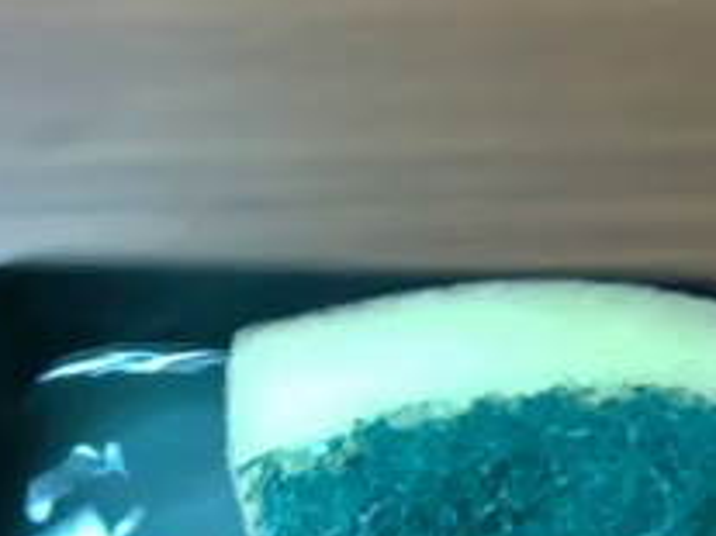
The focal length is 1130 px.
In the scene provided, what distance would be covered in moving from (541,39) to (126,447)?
5.60 inches

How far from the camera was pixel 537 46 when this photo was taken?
0.951 ft

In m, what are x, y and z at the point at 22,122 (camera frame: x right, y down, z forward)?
(-0.082, -0.036, 0.309)

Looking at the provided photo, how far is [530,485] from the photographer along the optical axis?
7.1 cm

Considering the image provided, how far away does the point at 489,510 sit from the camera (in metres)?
0.072

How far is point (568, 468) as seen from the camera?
7.1 cm

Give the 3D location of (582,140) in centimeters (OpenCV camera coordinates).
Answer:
(5.6, -3.2, 27.7)

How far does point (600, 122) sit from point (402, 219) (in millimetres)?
55

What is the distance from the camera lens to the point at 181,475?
0.855 ft

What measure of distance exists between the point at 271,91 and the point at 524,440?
0.780 ft

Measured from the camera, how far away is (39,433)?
10.49 inches

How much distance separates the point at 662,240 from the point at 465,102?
0.203 feet

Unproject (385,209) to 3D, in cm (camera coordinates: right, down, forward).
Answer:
(0.8, -1.4, 28.0)

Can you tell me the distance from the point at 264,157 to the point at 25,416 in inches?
3.29

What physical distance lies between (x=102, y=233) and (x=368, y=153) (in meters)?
0.068

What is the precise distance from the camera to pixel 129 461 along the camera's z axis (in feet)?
0.866

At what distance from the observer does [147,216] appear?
0.292 metres

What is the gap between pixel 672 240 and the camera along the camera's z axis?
263 millimetres
